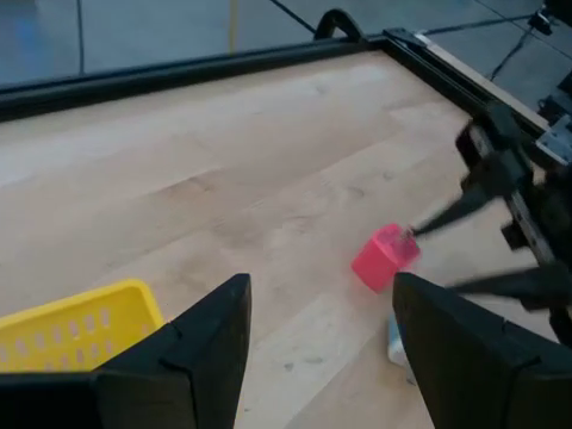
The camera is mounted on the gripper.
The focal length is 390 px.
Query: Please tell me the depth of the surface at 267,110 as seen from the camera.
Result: 16.5 in.
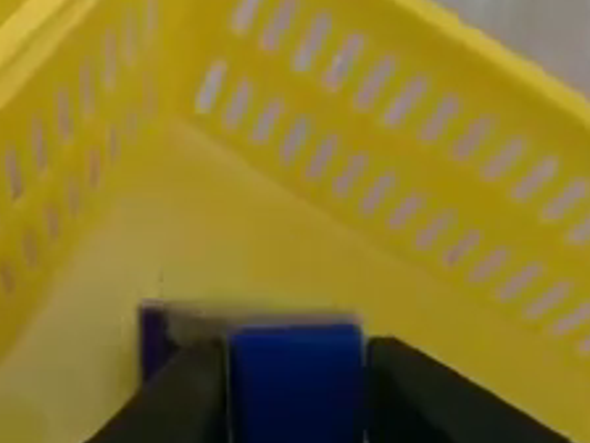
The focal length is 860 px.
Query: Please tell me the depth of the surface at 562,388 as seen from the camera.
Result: 7.7 in.
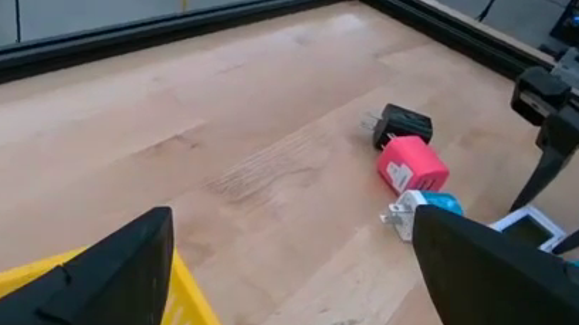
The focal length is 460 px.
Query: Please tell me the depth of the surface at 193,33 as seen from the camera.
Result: 17.8 in.
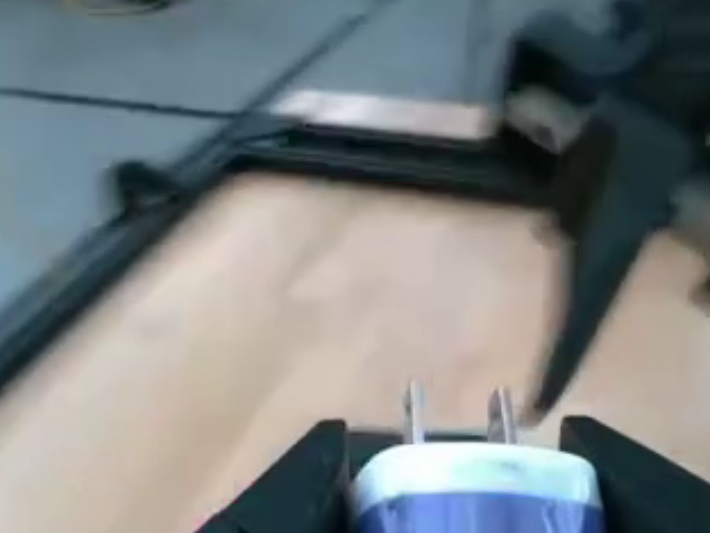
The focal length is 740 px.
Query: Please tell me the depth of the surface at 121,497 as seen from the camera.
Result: 14.8 in.
